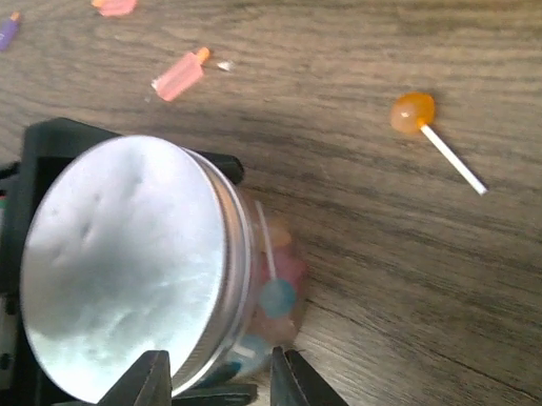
If the two objects were slid sideways until they lined up along the camera's line of sight, which would block the other from view, the pink popsicle-shaped candy at [185, 74] or the orange lollipop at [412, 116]? the orange lollipop
After a horizontal flip of the picture, which one should I tell a viewer is the leftmost, the pink popsicle-shaped candy at [185, 74] or the orange lollipop? the orange lollipop
Suppose one were moved onto the camera's line of sight to the other, both keeping their distances. Which of the orange lollipop or the pink popsicle-shaped candy at [185, 74] would be blocked? the pink popsicle-shaped candy
Where, left or right, would the lid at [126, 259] be in a top-bottom flipped copy of the picture? left
In the camera image, is it false that the orange lollipop isn't on the lid's right? yes
